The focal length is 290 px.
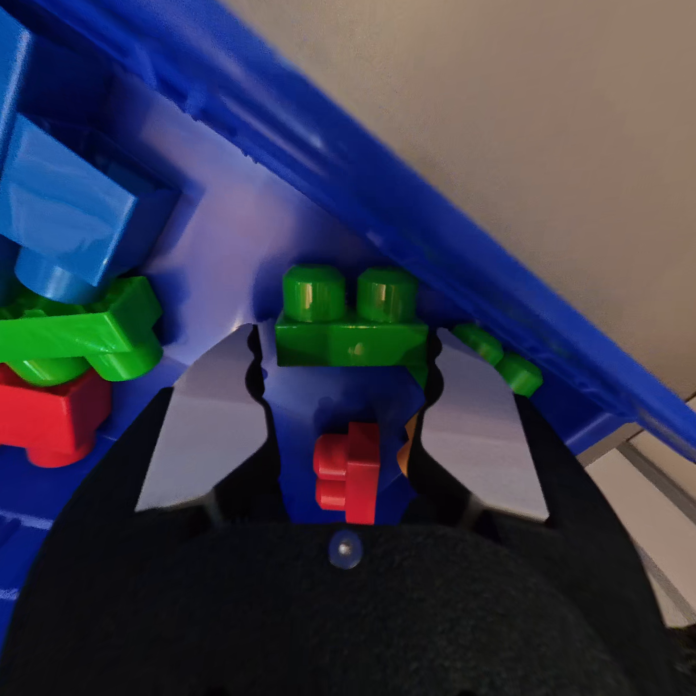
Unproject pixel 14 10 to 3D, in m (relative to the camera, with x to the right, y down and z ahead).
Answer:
(-0.086, -0.087, 0.075)

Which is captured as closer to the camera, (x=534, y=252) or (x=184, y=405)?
(x=184, y=405)

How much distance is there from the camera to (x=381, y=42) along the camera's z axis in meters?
0.101

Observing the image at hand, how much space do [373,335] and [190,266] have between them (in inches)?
3.51

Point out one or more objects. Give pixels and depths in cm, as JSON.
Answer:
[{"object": "bright green block", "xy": [86, 331], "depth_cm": 11.0}, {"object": "dark green two-stud block", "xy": [350, 342], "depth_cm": 11.7}, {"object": "blue bin", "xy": [339, 169], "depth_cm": 3.8}, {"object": "red block", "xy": [49, 414], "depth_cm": 12.9}, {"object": "blue block", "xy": [67, 214], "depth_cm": 9.0}]

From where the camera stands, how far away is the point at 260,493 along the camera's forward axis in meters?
0.072

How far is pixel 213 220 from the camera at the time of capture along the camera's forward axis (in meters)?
0.123

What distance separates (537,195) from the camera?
0.130 metres

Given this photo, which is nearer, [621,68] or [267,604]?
[267,604]

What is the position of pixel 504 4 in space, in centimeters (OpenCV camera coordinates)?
(5.3, -11.5, 9.8)

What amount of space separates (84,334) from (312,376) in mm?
101

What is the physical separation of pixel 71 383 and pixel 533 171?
8.85 inches

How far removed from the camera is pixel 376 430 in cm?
18.3

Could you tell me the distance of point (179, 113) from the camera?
10.5 centimetres

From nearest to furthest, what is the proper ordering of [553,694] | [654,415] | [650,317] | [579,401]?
[553,694]
[654,415]
[579,401]
[650,317]

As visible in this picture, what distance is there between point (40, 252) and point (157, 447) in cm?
8.2

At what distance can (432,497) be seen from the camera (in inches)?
2.79

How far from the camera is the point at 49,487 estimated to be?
15.0cm
